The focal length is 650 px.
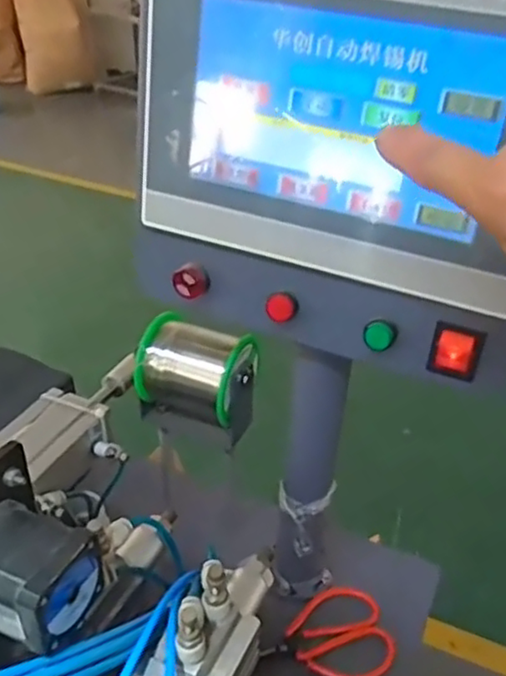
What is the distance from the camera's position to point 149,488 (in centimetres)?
58.4

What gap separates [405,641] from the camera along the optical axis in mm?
1188

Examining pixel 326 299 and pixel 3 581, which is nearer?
pixel 3 581

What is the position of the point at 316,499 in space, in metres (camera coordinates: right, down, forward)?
(0.048, 0.120, 0.472)

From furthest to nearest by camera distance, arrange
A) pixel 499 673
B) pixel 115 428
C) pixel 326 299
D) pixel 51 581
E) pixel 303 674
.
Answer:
pixel 499 673
pixel 115 428
pixel 303 674
pixel 326 299
pixel 51 581

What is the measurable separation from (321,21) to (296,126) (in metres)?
0.046

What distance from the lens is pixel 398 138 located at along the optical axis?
0.268 metres

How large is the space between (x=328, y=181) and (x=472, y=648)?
3.794ft

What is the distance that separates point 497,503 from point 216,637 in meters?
1.108

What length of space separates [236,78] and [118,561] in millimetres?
264

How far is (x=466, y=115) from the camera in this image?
0.294 meters

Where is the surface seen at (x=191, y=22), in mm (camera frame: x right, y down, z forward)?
(-29, -152, 334)

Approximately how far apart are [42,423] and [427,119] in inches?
12.46

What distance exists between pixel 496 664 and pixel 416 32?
1221 mm

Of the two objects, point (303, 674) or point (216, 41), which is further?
point (303, 674)

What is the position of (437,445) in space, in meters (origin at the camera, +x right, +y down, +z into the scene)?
(0.389, 0.228, 1.331)

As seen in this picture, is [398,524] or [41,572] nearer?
[41,572]

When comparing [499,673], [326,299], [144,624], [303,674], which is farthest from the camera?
[499,673]

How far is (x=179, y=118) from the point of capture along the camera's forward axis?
355 mm

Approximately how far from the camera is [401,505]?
1.405 metres

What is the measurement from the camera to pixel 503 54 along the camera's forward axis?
27.8 cm

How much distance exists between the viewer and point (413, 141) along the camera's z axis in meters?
0.259

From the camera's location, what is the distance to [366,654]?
476mm
